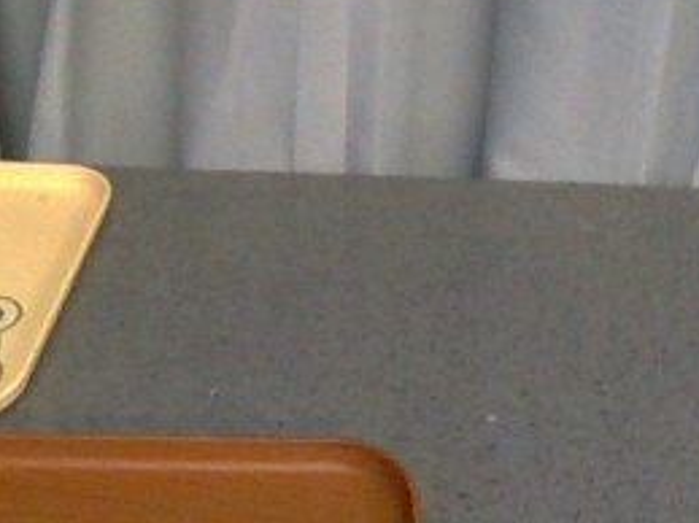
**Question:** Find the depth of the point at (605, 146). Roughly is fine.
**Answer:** Approx. 65 cm

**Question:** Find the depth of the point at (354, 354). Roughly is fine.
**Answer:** Approx. 52 cm

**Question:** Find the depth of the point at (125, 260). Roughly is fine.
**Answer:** Approx. 58 cm

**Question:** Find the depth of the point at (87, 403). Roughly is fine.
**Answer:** Approx. 48 cm

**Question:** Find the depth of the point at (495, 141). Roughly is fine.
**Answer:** Approx. 66 cm

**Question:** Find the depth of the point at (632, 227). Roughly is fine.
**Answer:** Approx. 63 cm

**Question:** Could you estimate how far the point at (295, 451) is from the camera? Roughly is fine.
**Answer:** Approx. 45 cm

